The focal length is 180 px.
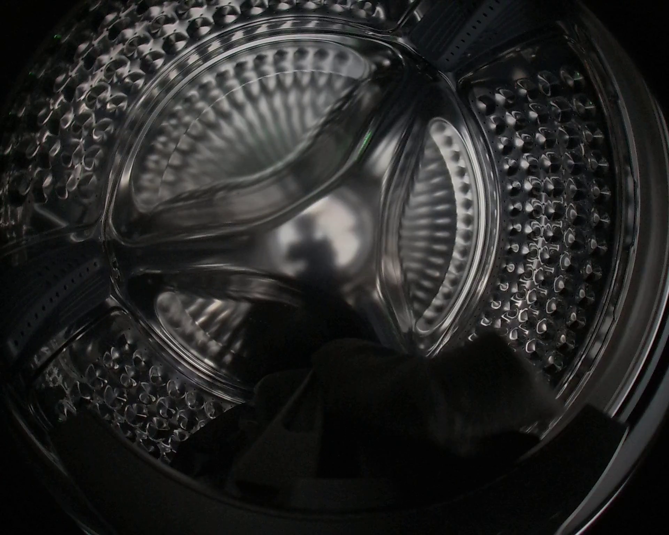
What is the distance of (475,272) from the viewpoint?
0.240 metres

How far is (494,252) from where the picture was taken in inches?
8.35

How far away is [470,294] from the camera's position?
24.4 centimetres

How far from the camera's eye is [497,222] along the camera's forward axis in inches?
7.95

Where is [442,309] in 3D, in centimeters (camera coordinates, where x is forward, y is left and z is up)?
(25.1, -16.9, -6.6)

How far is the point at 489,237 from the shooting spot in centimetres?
21.7

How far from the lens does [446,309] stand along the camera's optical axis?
9.95 inches

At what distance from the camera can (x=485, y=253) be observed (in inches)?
8.82

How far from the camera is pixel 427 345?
24.5 cm

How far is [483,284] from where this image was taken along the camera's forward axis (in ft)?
0.748
